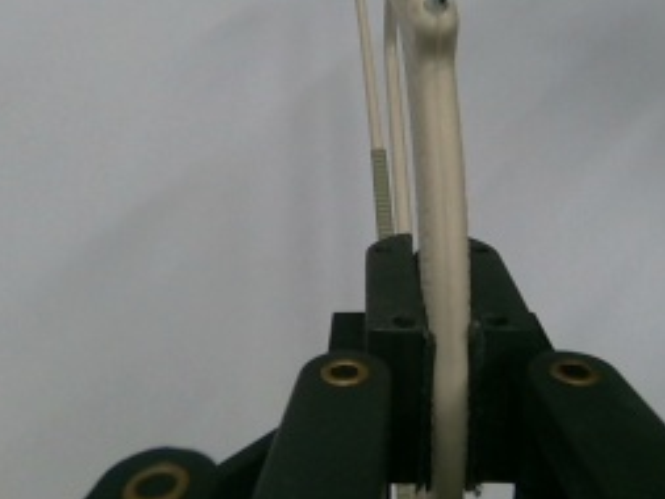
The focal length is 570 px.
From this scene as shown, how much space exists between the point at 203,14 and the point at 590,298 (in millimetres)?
263

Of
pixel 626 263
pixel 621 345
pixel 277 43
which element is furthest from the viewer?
pixel 277 43

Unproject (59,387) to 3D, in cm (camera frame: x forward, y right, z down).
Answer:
(21.4, -10.0, 5.1)

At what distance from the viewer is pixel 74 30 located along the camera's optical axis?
32.7 cm

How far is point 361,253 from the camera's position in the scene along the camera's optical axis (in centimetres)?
24.7

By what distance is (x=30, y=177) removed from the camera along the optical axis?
26.8cm

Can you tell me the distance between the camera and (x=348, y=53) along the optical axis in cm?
31.9

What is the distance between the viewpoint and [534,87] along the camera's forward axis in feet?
1.002

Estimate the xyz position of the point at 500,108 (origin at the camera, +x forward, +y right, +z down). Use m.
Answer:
(0.296, 0.089, -0.074)

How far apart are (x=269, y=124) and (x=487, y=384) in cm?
23.6

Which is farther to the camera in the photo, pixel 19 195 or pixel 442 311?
pixel 19 195

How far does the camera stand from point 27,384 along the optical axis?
215 mm

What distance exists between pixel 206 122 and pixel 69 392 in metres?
0.143

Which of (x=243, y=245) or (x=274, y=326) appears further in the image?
(x=243, y=245)

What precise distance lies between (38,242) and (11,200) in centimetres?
2.9

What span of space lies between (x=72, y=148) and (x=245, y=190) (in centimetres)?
8.8

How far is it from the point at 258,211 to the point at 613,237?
0.161 metres

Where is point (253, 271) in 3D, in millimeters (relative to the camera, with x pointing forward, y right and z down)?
(242, -33, 9)

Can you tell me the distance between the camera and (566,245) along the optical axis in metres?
0.249

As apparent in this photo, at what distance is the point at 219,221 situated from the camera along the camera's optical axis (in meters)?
0.256

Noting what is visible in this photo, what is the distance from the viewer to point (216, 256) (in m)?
0.246

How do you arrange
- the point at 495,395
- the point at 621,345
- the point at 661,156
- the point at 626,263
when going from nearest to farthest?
the point at 495,395 < the point at 621,345 < the point at 626,263 < the point at 661,156
